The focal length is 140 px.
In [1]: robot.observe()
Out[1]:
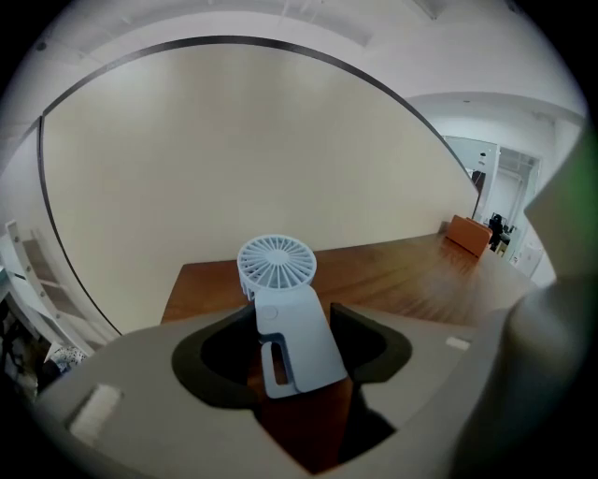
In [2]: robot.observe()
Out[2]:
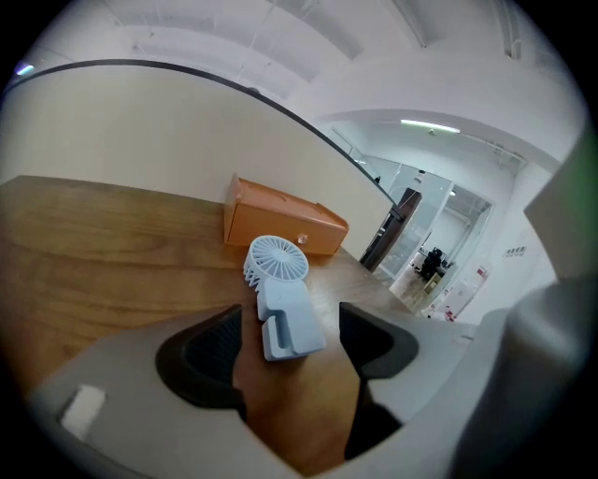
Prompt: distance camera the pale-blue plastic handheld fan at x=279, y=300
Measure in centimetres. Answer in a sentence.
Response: The pale-blue plastic handheld fan at x=279, y=300 lies at roughly 11.1 cm from the camera.

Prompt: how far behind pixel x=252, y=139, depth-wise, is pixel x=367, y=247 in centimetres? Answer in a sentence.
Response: The offset in depth of pixel x=367, y=247 relative to pixel x=252, y=139 is 56.2 cm.

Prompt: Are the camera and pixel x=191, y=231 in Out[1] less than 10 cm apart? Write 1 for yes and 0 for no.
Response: 0

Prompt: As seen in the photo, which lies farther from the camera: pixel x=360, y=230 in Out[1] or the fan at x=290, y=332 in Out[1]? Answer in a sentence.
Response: Of pixel x=360, y=230 in Out[1] and the fan at x=290, y=332 in Out[1], the more remote from the camera is pixel x=360, y=230 in Out[1].

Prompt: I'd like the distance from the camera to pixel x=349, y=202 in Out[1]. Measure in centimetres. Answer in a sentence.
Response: The distance between the camera and pixel x=349, y=202 in Out[1] comes out to 18.8 cm.

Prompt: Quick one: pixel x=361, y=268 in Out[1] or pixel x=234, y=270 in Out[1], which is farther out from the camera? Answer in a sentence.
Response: Of the two, pixel x=234, y=270 in Out[1] and pixel x=361, y=268 in Out[1], the farther is pixel x=361, y=268 in Out[1].

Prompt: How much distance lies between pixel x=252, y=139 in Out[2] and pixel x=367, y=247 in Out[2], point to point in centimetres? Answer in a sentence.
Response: The segment joining pixel x=252, y=139 in Out[2] and pixel x=367, y=247 in Out[2] has a length of 83.4 cm.

